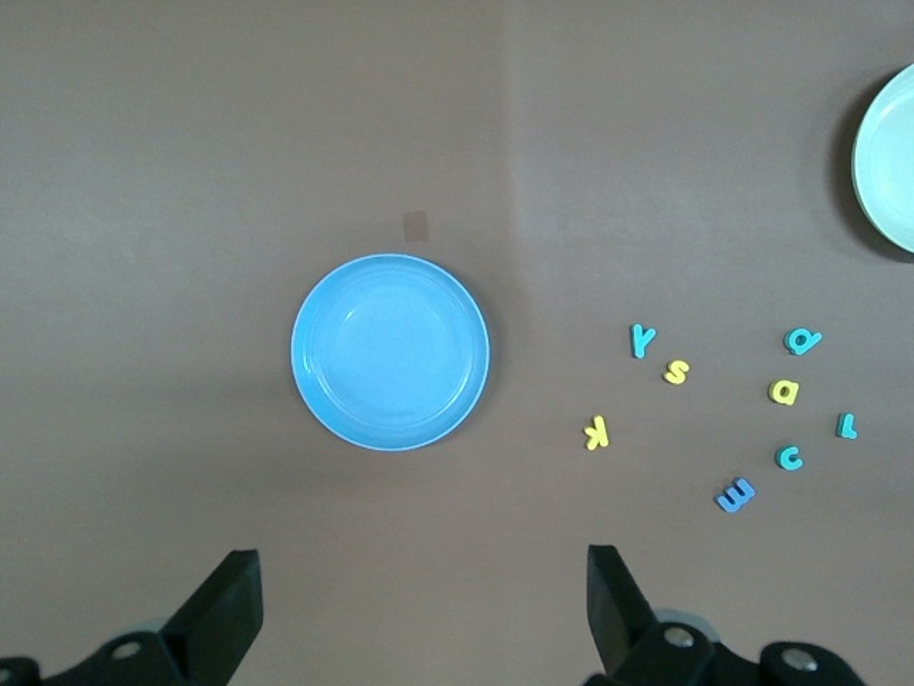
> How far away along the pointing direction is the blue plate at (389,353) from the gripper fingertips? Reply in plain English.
Only counting the approach direction, the blue plate at (389,353) is forward of the fingertip plane by 16.1 in.
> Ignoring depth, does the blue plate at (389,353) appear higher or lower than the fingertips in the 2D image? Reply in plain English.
In the 2D image, the blue plate at (389,353) appears higher than the fingertips.
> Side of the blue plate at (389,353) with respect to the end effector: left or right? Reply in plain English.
Relative to my fingers, the blue plate at (389,353) is on my left.
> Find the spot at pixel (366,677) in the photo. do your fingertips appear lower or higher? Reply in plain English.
In the photo, the fingertips appear higher than the spot at pixel (366,677).
